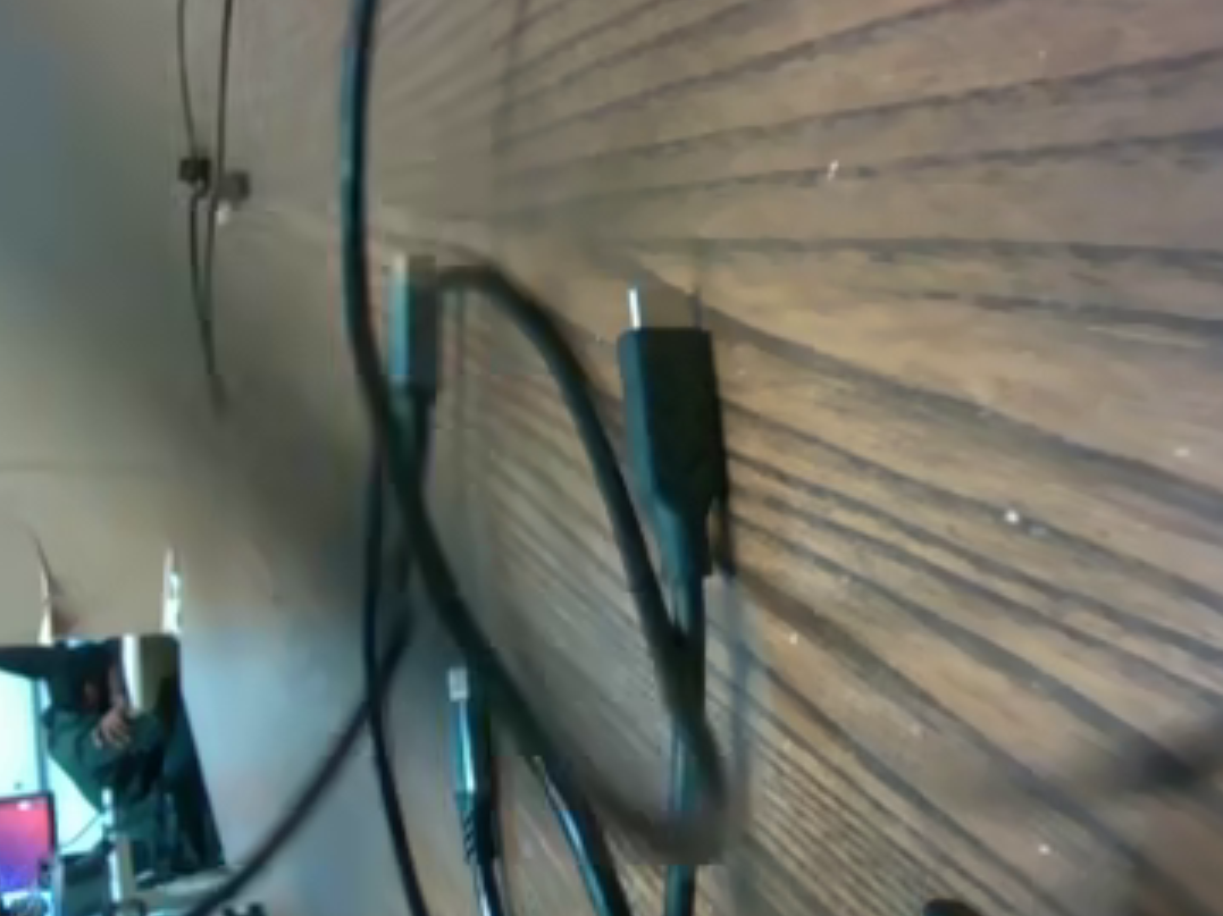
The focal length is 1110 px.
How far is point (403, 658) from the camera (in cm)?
29.7
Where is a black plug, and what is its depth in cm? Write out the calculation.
Pixel: (669, 366)
Endpoints: (663, 325), (691, 575)
Span in pixels = √((691 − 663)² + (575 − 325)²) = 252 px
Actual span ≈ 3.5 cm
Depth = focal length × actual span ÷ span in pixels = 1110 × 3.5 ÷ 252 = 15.4 cm
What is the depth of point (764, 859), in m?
0.146
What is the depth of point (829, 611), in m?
0.131
